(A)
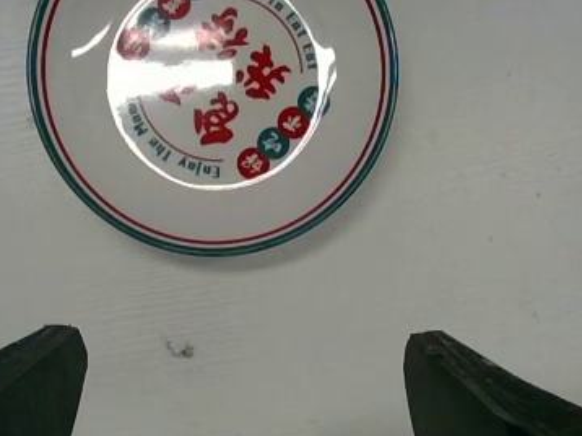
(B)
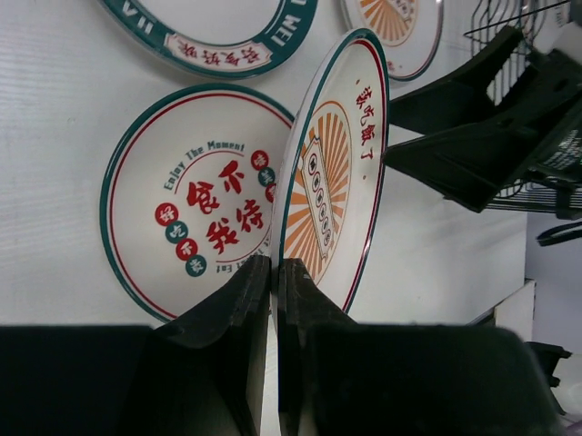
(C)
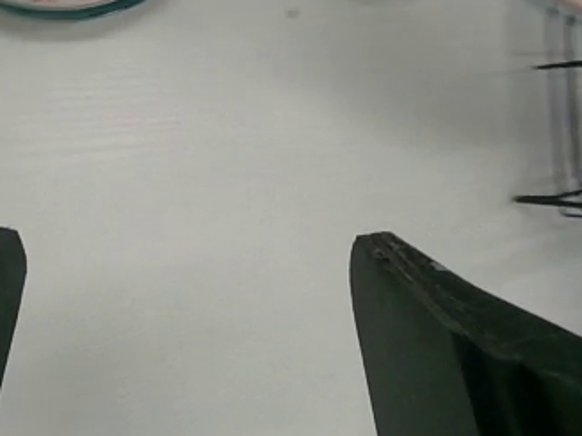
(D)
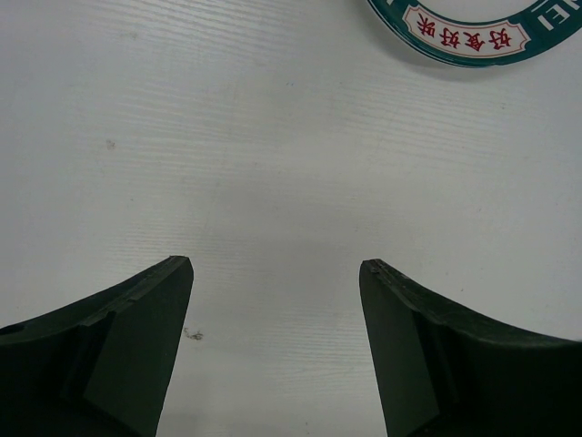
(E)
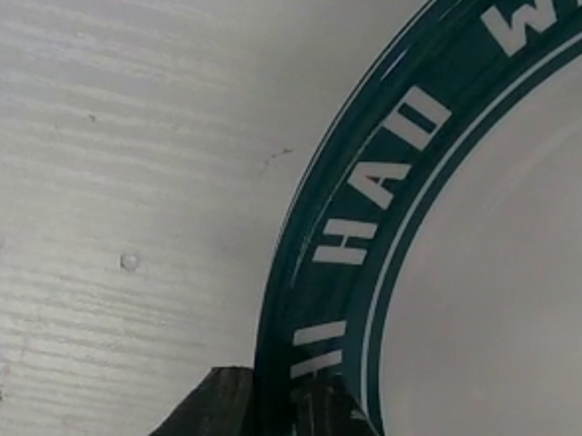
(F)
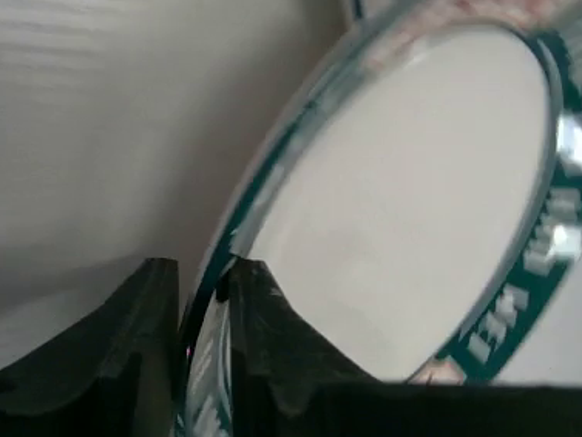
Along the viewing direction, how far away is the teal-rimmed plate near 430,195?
about 21.8 centimeters

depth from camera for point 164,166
about 14.3 centimeters

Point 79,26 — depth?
about 11.8 centimeters

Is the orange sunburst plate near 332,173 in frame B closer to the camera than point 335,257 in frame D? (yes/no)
yes

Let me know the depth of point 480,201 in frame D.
about 28.5 centimeters

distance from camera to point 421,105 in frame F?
about 19.7 centimeters

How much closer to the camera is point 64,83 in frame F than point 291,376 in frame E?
3.1 centimeters

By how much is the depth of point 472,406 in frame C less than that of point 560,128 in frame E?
6.3 centimeters

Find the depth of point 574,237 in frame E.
about 15.8 centimeters

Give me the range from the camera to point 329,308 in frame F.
about 20.6 centimeters

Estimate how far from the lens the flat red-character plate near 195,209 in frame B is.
about 28.5 centimeters

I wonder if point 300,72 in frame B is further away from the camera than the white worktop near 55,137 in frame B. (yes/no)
yes

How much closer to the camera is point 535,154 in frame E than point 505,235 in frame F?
10.5 centimeters

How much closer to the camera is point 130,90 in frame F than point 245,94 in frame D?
10.6 centimeters

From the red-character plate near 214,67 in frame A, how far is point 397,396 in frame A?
about 22.1 centimeters

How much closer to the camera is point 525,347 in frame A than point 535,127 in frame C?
17.4 centimeters

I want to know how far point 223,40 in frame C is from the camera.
about 38.8 centimeters

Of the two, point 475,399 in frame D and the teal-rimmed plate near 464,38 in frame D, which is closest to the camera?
point 475,399 in frame D

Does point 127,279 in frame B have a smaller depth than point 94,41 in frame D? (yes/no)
no

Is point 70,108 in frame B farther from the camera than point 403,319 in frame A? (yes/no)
no

